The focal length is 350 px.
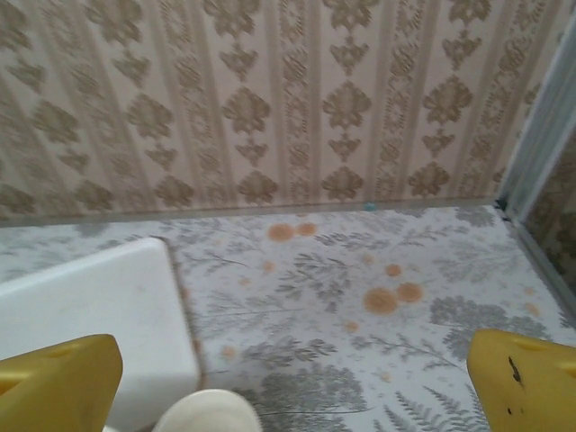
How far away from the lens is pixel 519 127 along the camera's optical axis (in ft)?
1.693

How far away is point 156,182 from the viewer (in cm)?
58.0

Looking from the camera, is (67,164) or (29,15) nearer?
(29,15)

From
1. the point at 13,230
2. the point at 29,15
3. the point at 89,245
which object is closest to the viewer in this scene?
the point at 29,15

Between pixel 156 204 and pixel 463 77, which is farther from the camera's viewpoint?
pixel 156 204

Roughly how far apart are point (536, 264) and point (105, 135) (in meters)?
0.648

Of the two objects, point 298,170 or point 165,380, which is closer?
point 165,380

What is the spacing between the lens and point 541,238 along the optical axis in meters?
0.542

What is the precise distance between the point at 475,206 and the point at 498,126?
0.413 feet

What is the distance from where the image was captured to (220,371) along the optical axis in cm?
38.6

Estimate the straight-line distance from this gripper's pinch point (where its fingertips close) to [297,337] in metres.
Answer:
0.335

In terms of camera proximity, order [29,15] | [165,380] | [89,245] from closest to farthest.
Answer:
1. [165,380]
2. [29,15]
3. [89,245]

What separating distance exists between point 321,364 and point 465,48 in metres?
0.426

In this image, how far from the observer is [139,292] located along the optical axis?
46.6cm

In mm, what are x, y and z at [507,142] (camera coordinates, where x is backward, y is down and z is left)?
(-534, -112, -332)

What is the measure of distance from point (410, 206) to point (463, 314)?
21.0 cm

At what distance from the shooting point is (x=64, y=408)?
71 millimetres

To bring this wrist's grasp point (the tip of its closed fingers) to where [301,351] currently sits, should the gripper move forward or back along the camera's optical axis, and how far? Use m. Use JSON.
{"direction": "forward", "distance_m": 0.304}

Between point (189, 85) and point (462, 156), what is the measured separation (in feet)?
1.384

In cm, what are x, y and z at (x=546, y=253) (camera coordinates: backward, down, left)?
(-52.9, 5.7, -39.0)

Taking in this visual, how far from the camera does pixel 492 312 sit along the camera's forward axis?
1.374ft

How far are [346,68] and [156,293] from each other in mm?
389

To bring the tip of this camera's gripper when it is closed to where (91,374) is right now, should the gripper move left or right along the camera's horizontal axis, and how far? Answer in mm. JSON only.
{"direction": "left", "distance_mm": 47}

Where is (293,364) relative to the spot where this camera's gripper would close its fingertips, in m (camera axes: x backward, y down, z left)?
(-0.294, 0.128, -0.002)

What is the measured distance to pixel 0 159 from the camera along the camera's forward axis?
0.550 meters

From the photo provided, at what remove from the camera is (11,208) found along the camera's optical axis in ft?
2.017

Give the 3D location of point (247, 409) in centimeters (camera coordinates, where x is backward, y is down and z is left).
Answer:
(-26.1, 14.5, 3.3)
